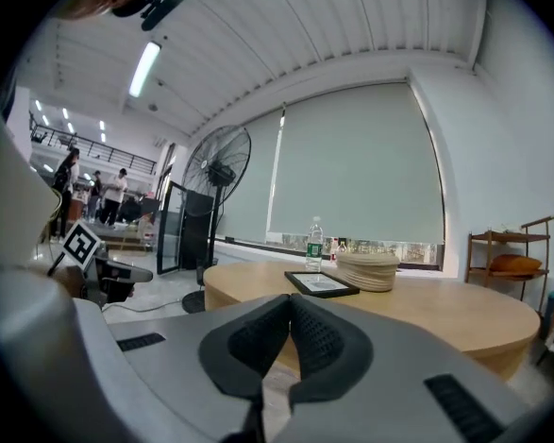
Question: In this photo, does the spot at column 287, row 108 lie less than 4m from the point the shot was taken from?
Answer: Yep

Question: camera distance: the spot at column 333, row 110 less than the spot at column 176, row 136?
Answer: Yep

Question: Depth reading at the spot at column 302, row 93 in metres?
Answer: Roughly 1.76m

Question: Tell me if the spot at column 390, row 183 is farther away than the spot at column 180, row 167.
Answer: Nope

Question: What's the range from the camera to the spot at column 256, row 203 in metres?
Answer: Roughly 1.96m

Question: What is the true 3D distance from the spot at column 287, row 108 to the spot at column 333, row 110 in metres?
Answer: Roughly 0.83m

